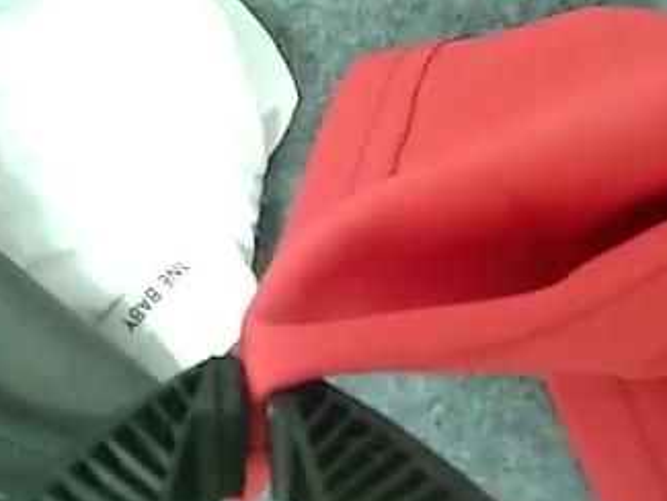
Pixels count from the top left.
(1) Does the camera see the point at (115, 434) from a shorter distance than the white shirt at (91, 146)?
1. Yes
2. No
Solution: 1.
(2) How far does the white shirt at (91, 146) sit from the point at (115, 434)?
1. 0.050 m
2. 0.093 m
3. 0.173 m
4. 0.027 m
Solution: 2.
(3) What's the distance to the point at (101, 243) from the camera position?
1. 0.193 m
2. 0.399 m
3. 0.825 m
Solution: 1.
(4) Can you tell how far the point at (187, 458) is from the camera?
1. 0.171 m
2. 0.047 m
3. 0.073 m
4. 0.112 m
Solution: 4.
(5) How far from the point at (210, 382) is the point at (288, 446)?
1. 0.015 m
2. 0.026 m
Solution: 1.
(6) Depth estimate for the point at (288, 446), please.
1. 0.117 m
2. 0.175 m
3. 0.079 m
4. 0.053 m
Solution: 1.
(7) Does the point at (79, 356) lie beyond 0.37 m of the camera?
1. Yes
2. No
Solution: 2.
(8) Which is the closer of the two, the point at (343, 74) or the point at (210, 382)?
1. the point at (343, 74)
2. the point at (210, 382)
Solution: 2.
